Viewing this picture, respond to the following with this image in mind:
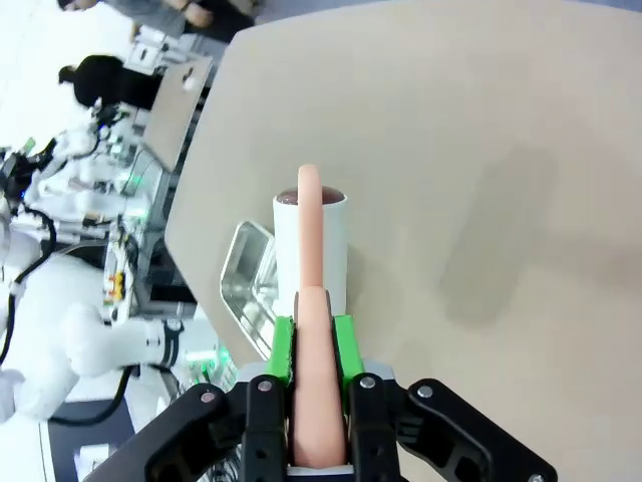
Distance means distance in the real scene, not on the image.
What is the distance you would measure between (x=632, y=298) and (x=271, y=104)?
0.58 meters

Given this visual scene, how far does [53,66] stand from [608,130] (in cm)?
474.5

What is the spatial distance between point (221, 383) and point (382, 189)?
706 millimetres

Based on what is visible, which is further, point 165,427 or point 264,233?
point 264,233

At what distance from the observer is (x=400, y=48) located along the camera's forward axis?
386 mm

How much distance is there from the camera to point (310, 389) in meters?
0.11

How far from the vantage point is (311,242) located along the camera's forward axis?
6.34 inches

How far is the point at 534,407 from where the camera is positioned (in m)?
0.23

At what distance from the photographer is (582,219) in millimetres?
225

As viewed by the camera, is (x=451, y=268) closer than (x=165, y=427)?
No

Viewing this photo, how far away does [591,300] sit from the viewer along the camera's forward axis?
0.696ft

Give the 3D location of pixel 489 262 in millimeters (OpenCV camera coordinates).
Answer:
(139, 12, 282)

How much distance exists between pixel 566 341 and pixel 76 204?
1.92 metres

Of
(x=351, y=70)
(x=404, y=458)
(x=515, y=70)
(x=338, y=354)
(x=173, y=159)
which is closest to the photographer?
(x=338, y=354)

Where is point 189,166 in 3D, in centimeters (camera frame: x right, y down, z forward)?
(-33.3, -20.5, 86.3)

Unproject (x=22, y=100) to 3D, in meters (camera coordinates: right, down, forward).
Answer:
(-3.426, -1.684, 2.906)

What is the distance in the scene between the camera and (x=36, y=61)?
2840 mm

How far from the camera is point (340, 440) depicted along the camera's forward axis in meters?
0.10

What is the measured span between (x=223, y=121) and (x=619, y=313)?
76.6 cm

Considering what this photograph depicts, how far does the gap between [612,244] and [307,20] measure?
1.889ft

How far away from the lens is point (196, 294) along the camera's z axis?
0.71m

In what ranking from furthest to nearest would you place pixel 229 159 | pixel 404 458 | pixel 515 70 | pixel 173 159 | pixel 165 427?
1. pixel 173 159
2. pixel 229 159
3. pixel 404 458
4. pixel 515 70
5. pixel 165 427
